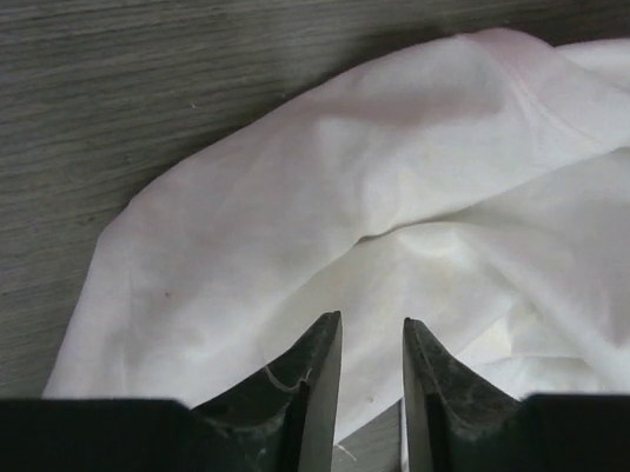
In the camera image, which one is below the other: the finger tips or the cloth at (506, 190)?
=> the finger tips
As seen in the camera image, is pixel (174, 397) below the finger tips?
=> yep
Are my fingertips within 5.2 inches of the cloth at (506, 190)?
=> yep
